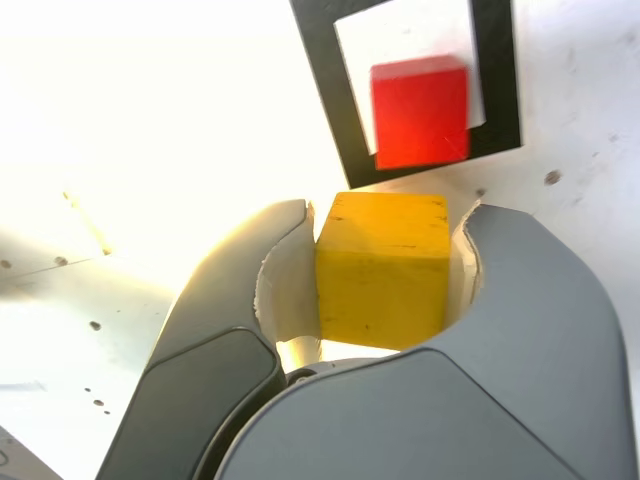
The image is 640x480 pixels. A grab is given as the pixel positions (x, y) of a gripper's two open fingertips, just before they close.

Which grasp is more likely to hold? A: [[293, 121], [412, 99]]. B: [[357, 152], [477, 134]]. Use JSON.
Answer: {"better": "B", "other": "finger_hits_object"}

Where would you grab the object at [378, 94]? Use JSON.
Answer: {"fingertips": [[352, 112], [480, 96]]}

